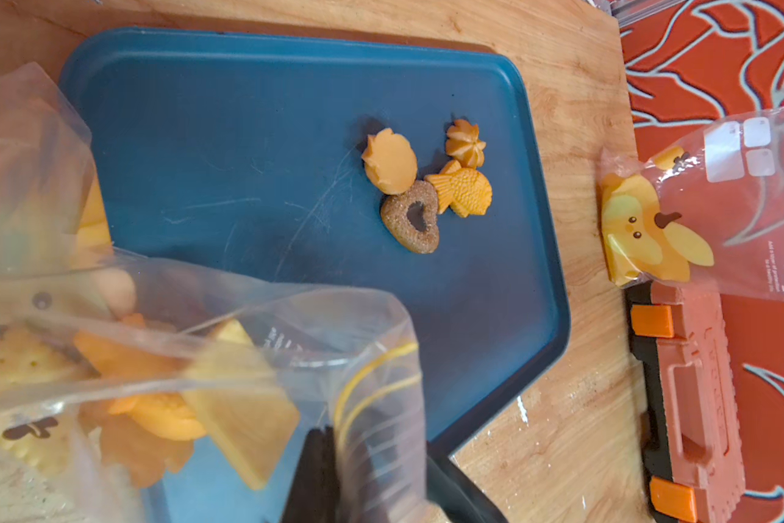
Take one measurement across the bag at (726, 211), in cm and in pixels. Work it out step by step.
Real size ≈ 16.8 cm
Edge pixels: (714, 122), (739, 294)
Size in pixels = √((739 − 714)² + (294 − 122)²) = 174 px
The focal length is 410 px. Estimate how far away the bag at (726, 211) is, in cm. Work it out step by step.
Distance = focal length × real size / size in pixels = 410 × 16.8 / 174 = 39.6 cm
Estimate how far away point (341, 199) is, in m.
0.26
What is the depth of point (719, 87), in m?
0.59
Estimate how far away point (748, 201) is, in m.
0.41
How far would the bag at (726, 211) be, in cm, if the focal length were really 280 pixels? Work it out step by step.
Distance = focal length × real size / size in pixels = 280 × 16.8 / 174 = 27.0 cm
